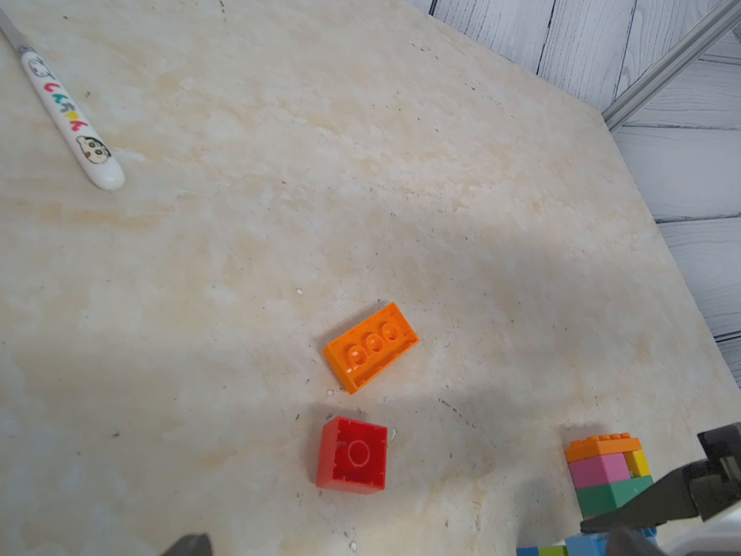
Relative to the gripper's fingertips, the closer of the orange brick at 375,343 and the blue brick at 528,553 is the orange brick.
With the blue brick at 528,553 as the reference, the small red lego brick at 354,442 lies to the left in the picture.
Considering only the image's vertical axis, the way the orange brick at 375,343 lies from the small red lego brick at 354,442 is up.
